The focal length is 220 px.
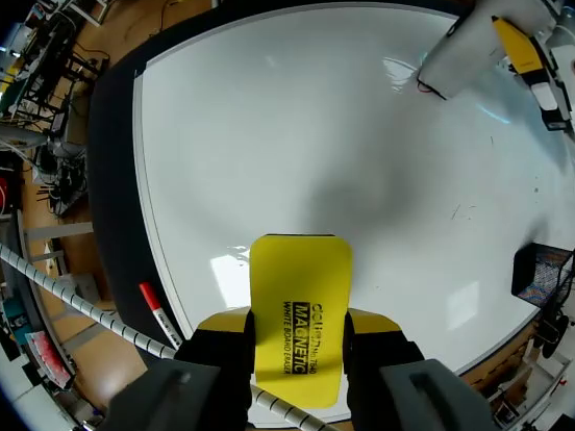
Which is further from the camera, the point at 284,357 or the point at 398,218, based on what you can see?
the point at 398,218

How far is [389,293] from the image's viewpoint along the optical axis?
0.203m

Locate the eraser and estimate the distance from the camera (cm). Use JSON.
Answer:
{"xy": [301, 295], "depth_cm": 9.3}

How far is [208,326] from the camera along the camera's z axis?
0.080 metres

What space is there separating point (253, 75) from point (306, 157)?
0.114 meters

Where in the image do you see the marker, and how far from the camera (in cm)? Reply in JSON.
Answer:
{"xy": [159, 310], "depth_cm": 22.6}

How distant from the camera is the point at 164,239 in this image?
0.726ft

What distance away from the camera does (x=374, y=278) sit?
0.669 feet

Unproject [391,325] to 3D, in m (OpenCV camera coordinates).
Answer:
(0.044, 0.048, 0.078)

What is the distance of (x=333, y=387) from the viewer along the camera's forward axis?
8.8 centimetres

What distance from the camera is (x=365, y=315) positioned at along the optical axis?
8.9cm

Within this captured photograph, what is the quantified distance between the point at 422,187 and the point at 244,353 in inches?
8.51

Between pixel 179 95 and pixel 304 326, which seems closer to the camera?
pixel 304 326

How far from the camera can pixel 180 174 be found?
216mm

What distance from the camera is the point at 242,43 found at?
204 mm

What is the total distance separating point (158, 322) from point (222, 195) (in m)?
0.186

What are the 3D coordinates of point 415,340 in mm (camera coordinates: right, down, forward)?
(153, 154, 202)

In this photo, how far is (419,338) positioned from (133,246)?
1.231 ft
